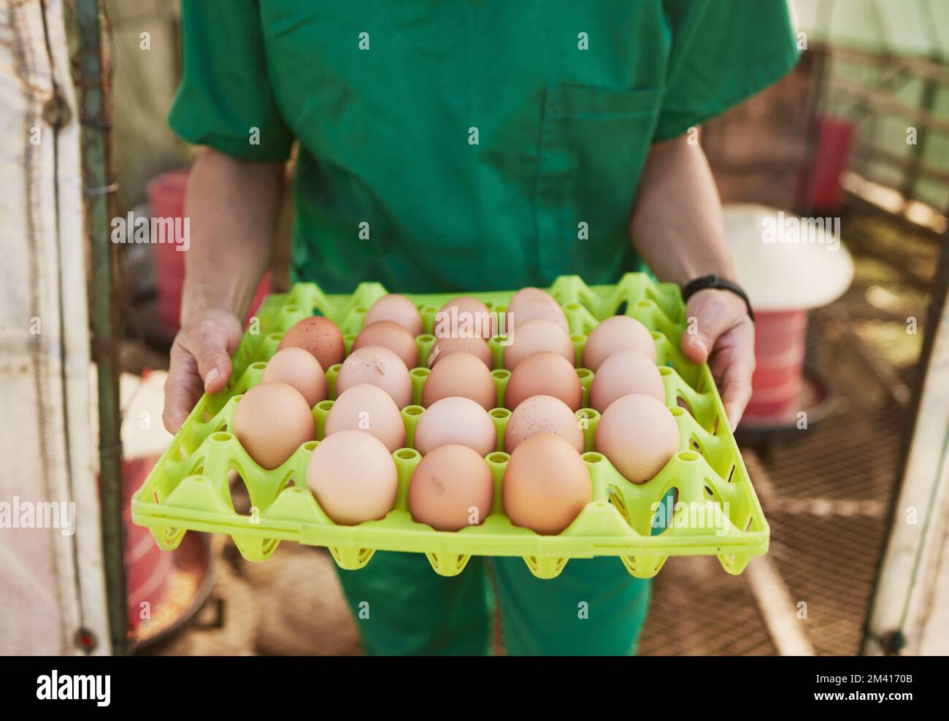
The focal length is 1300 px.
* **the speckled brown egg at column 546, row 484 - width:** 0.046 m
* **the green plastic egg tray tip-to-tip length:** 0.303 m
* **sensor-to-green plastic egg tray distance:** 0.650 m
